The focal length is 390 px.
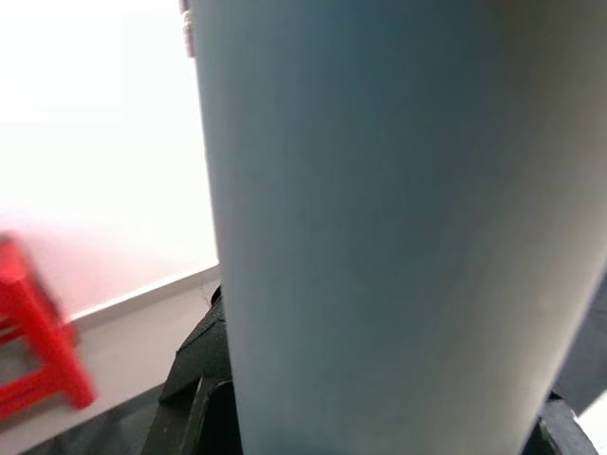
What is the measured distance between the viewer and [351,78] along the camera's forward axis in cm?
3.8

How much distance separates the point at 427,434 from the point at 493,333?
0.020 m

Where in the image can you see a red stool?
(39,332)

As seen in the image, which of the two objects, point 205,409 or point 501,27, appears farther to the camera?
point 205,409

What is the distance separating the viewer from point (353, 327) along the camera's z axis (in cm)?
4.9

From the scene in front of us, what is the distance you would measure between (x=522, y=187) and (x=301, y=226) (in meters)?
0.024

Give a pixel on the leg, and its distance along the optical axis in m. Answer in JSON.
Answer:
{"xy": [379, 227], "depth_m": 0.043}

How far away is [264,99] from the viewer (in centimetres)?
4.2

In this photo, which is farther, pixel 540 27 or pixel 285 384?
pixel 285 384

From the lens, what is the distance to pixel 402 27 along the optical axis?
3.6cm

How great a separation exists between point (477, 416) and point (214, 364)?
43 mm

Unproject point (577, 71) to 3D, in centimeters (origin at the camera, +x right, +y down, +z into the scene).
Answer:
(2.7, -1.5, 3.8)

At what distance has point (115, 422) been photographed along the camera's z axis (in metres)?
0.255

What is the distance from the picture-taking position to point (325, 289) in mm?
48

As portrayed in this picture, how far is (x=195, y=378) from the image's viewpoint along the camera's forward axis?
0.216 ft

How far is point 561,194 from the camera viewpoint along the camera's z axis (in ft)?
0.137

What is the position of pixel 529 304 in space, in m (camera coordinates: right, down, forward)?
(0.028, 0.010, 0.047)
